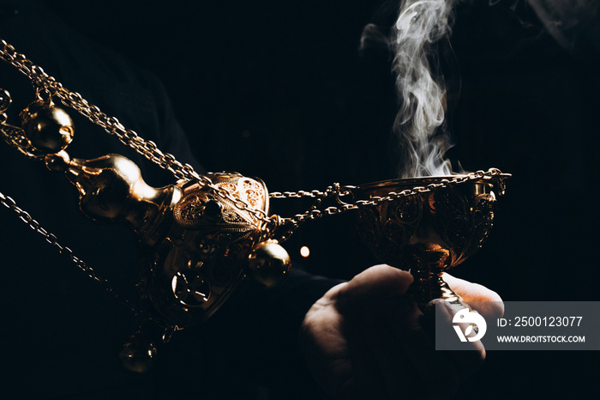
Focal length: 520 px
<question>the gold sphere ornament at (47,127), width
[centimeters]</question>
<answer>Roughly 2.9 centimeters.</answer>
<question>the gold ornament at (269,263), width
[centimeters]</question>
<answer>Roughly 2.7 centimeters.</answer>
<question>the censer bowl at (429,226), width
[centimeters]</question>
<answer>Roughly 9.9 centimeters.</answer>
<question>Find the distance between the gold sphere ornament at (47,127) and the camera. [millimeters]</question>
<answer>It's 273 millimeters away.</answer>
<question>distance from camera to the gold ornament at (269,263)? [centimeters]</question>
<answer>The depth is 29.8 centimeters.</answer>
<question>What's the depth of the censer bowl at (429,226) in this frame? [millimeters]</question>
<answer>The camera is 346 millimeters from the censer bowl at (429,226).</answer>
